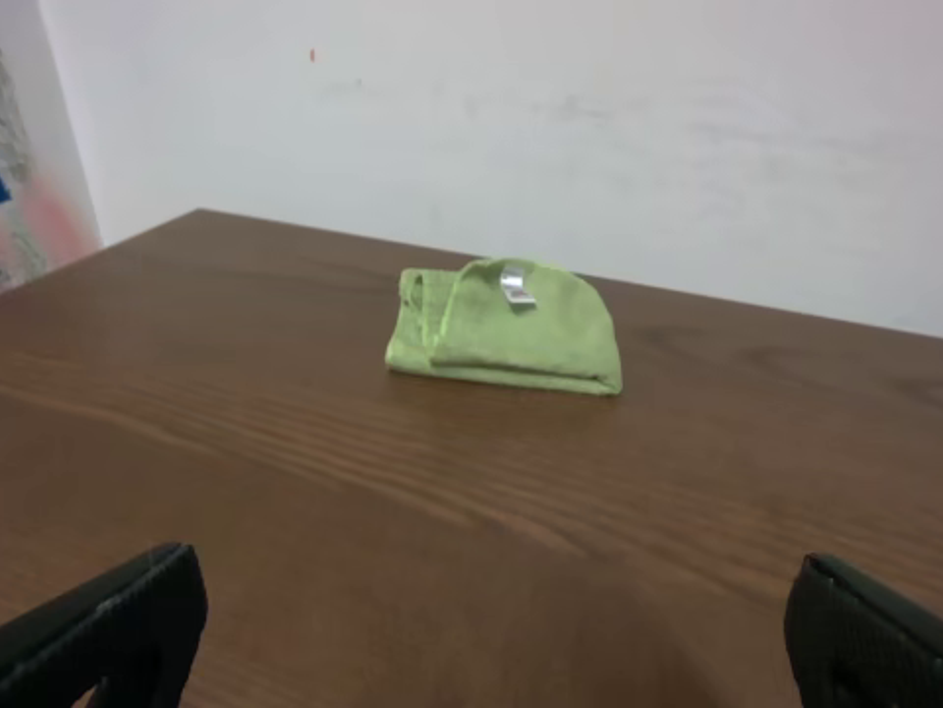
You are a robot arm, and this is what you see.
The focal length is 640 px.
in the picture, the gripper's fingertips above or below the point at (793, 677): above
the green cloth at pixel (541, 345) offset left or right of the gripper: right by 3.5 centimeters
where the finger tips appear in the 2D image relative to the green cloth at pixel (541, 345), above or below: below
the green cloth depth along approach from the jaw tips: 33.8 centimeters
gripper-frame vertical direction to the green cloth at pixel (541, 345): down
